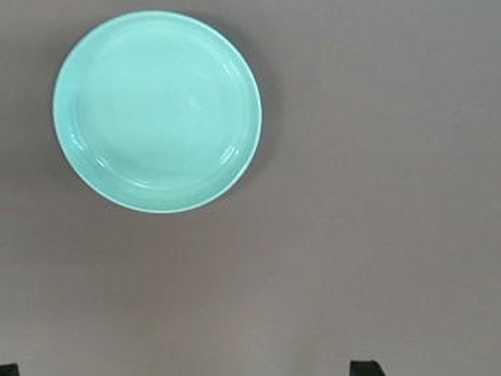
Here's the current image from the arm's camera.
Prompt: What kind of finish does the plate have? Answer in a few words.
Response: Smooth and glossy, with no pattern

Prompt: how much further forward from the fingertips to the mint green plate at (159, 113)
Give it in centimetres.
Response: 39.8 centimetres

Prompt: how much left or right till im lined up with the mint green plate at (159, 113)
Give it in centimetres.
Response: left 4.8 centimetres

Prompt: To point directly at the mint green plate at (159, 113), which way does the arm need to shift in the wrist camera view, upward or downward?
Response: up

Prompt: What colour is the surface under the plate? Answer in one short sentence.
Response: The surface is a greyish brown.

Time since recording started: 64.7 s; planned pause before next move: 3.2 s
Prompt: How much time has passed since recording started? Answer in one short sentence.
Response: It has been 64.7 s since recording started.

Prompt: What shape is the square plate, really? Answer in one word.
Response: Round

